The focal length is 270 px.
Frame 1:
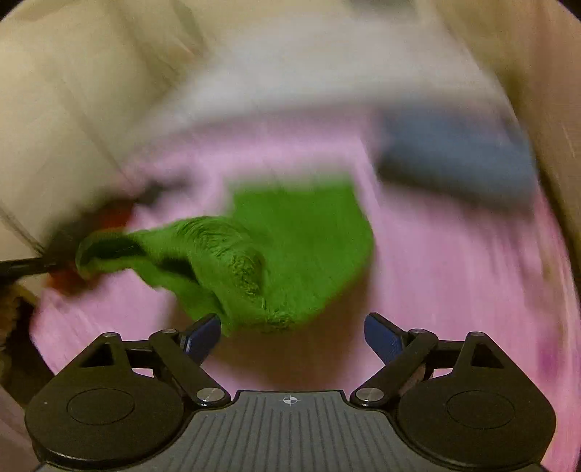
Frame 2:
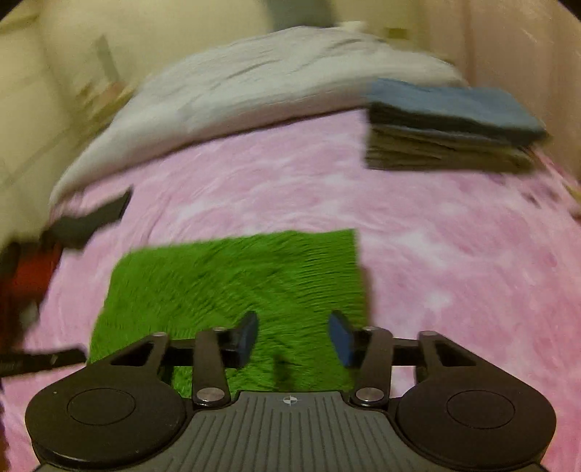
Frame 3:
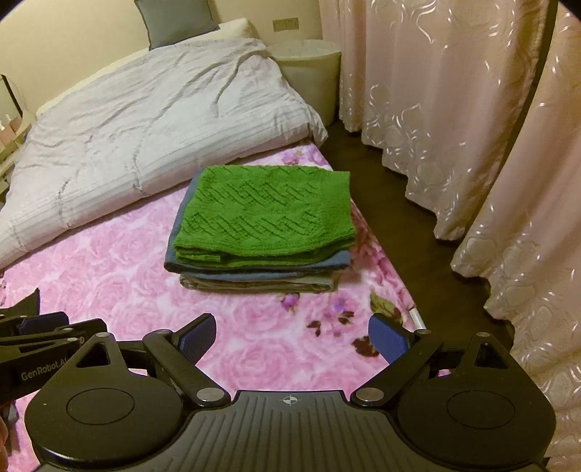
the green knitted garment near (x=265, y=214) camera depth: 45 cm
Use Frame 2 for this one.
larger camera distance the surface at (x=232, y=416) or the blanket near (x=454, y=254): the blanket near (x=454, y=254)
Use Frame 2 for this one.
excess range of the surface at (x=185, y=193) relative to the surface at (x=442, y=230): 22 cm
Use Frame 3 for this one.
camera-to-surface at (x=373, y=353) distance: 40 cm
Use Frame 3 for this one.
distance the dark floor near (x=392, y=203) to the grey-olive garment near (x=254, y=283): 99 cm
